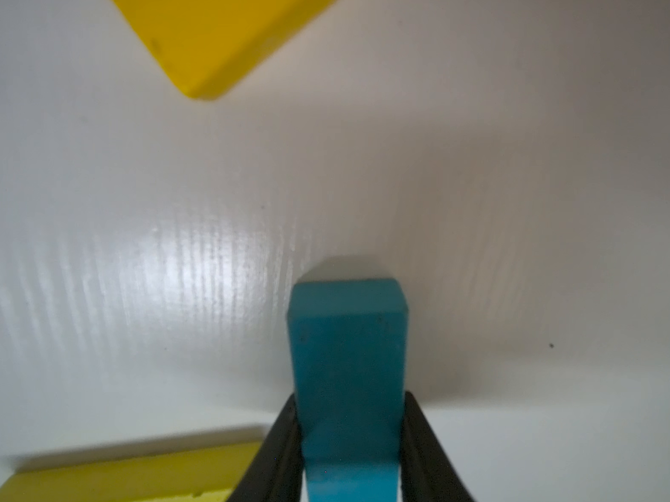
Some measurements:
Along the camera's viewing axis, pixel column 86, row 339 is 9 cm out.
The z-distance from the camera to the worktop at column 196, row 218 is 8 cm.
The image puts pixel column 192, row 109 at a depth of 7 cm.
